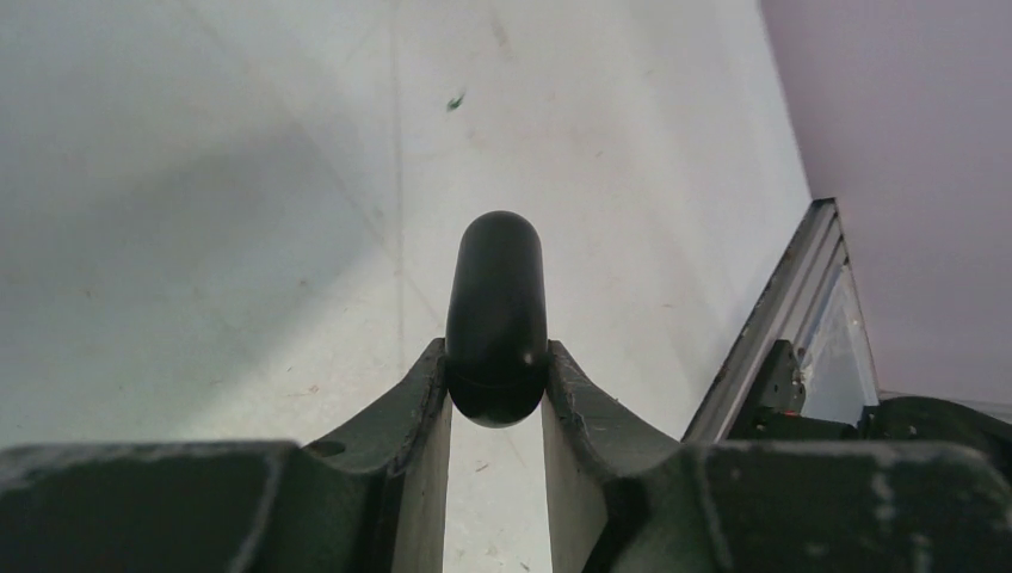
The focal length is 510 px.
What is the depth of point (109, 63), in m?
0.143
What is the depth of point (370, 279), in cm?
19.4
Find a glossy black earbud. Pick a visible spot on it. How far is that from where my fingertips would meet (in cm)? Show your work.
Where the fingertips would meet: pixel (501, 348), depth ≈ 14.9 cm
Glossy black earbud: pixel (497, 325), depth ≈ 12.3 cm
Forward = object depth − fingertip depth = 12.3 − 14.9 = -2.6 cm
Right of the fingertips ≈ -0.1 cm
Down from the fingertips ≈ -0.9 cm
Total distance = √(forward² + right² + down²) = √((-2.6)² + (-0.1)² + (-0.9)²) = 2.8 cm
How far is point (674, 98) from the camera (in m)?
0.346
